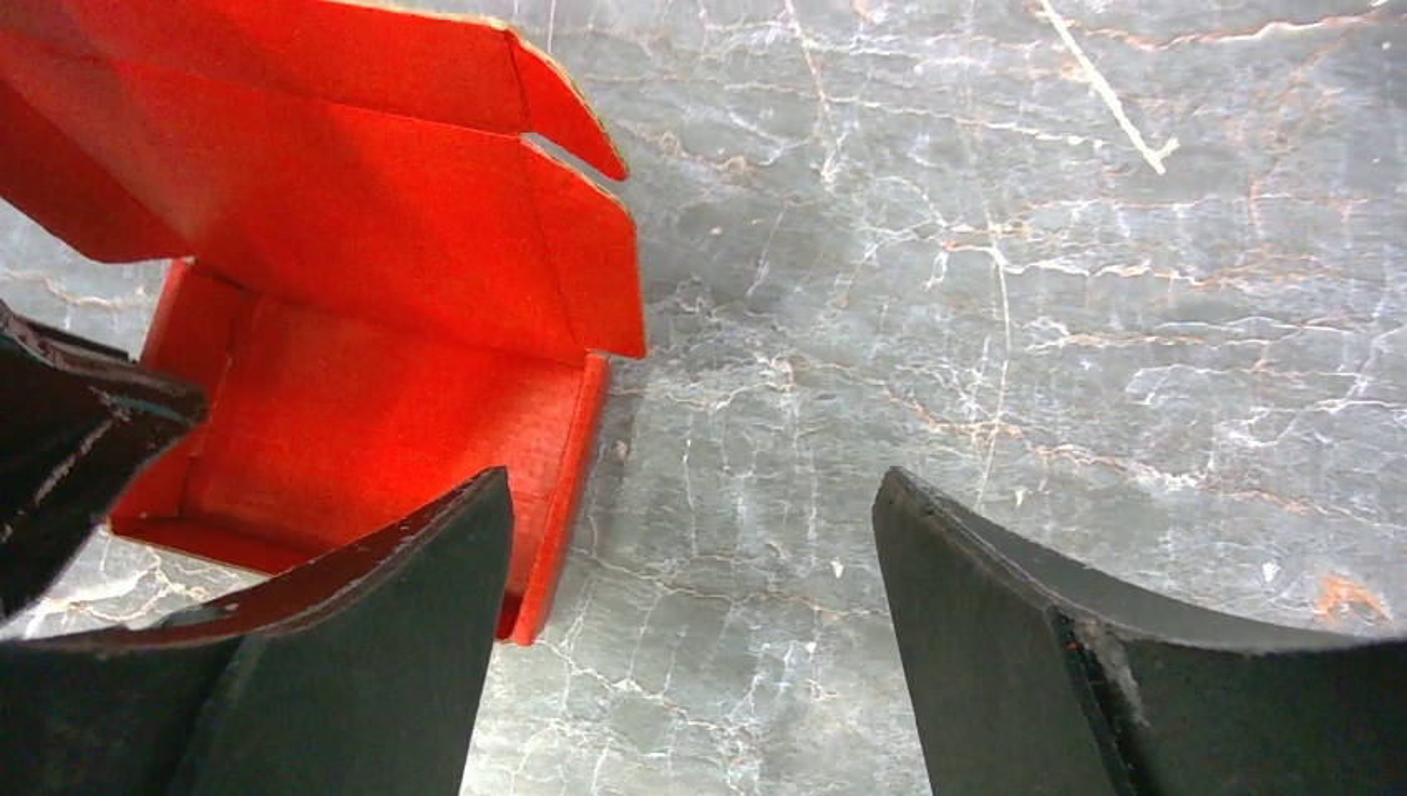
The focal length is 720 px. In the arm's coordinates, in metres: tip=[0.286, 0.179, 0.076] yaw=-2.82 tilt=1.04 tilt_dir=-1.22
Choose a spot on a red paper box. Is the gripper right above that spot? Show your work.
Red paper box: at (271, 140)
Where the gripper would land: (706, 489)
Error right in the image ≈ -0.084 m
Error up in the image ≈ 0.067 m
Image right, in the arm's axes = (cos(yaw), sin(yaw)) = (cos(-2.82), sin(-2.82)) = (-0.949, -0.316)
Image up, in the arm's axes = (-sin(yaw), cos(yaw)) = (0.316, -0.949)
Move = error right × image right + error up × image up = -0.084 × (-0.949, -0.316) + 0.067 × (0.316, -0.949) = (0.101, -0.037) m
New position = tip + move = (0.286, 0.179) + (0.101, -0.037) = (0.387, 0.142) m
Length of the move = √(0.101² + (-0.037)²) = 0.108 m
Lined up (within 0.02 m)? 0.108 ≥ 0.02, so no
